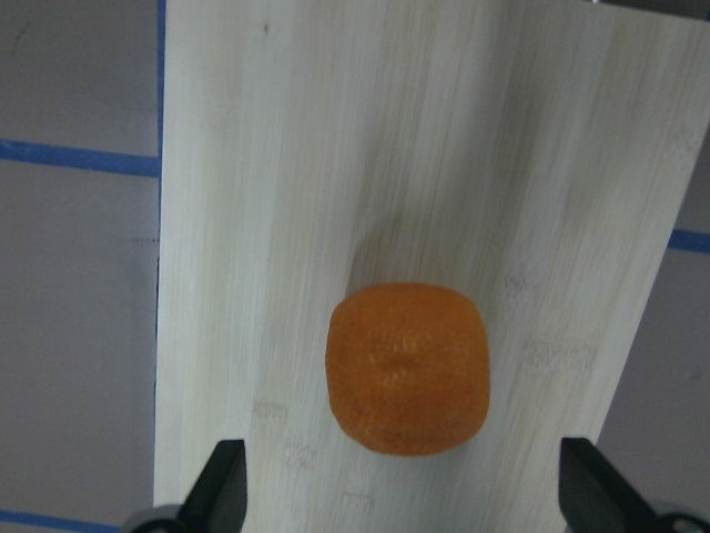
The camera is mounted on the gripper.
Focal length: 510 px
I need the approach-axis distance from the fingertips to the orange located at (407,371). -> 3.8 cm in the pointing direction.
